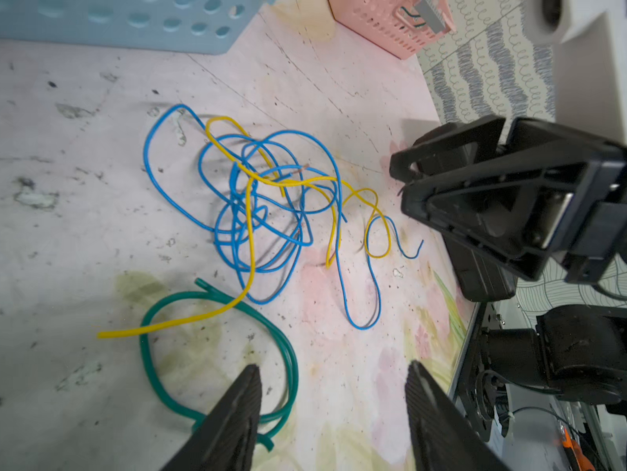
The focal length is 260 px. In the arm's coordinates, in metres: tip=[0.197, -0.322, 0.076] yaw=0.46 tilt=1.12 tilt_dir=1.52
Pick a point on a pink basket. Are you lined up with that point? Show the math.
Pink basket: at (376, 18)
Spot straight below the gripper: (246, 373)
Gap right in the picture ≈ 0.094 m
Gap up in the picture ≈ 0.351 m
Picture right, in the arm's axes = (cos(yaw), sin(yaw)) = (cos(0.46), sin(0.46)) = (0.896, 0.444)
Picture up, in the arm's axes = (-sin(yaw), cos(yaw)) = (-0.444, 0.896)
Move = gap right · picture right + gap up · picture up = 0.094 · (0.896, 0.444) + 0.351 · (-0.444, 0.896) = (-0.072, 0.356) m
New position = tip + move = (0.197, -0.322) + (-0.072, 0.356) = (0.125, 0.034) m
Length of the move = √((-0.072)² + 0.356²) = 0.363 m
Lined up (within 0.02 m)? 0.363 ≥ 0.02, so no
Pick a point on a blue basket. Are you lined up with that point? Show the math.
Blue basket: at (170, 25)
Spot straight below the gripper: (246, 373)
Gap right in the picture ≈ -0.077 m
Gap up in the picture ≈ 0.144 m
Picture right, in the arm's axes = (cos(yaw), sin(yaw)) = (cos(0.46), sin(0.46)) = (0.896, 0.444)
Picture up, in the arm's axes = (-sin(yaw), cos(yaw)) = (-0.444, 0.896)
Move = gap right · picture right + gap up · picture up = -0.077 · (0.896, 0.444) + 0.144 · (-0.444, 0.896) = (-0.133, 0.095) m
New position = tip + move = (0.197, -0.322) + (-0.133, 0.095) = (0.064, -0.227) m
Length of the move = √((-0.133)² + 0.095²) = 0.163 m
Lined up (within 0.02 m)? 0.163 ≥ 0.02, so no
